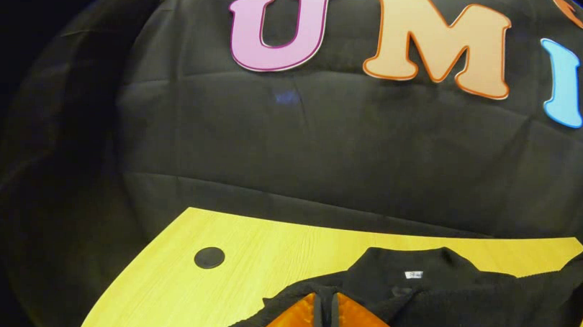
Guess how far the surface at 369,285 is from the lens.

9.6in, roughly.

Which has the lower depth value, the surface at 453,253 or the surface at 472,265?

The surface at 472,265 is closest.

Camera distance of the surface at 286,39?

I'd estimate 18.9in.

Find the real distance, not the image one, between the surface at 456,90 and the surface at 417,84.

My estimate is 3.4in.

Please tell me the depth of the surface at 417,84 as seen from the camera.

The depth is 15.7in.

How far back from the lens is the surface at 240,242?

Maybe 13.8in.

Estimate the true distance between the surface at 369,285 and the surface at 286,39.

Looks like 23.1in.

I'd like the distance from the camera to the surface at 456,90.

It's roughly 14.4in from the lens.

